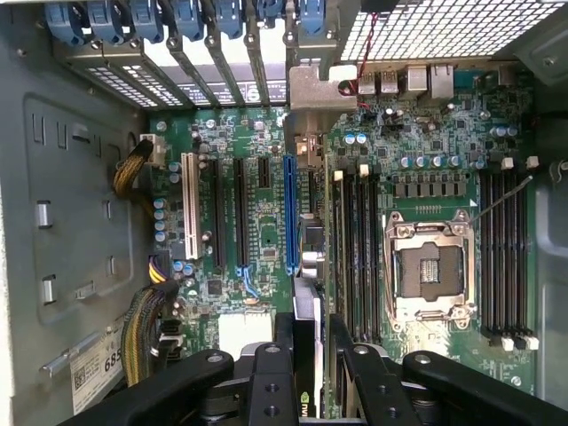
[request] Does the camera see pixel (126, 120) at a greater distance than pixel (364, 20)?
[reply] Yes
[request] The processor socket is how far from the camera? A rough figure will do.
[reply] Roughly 29 centimetres
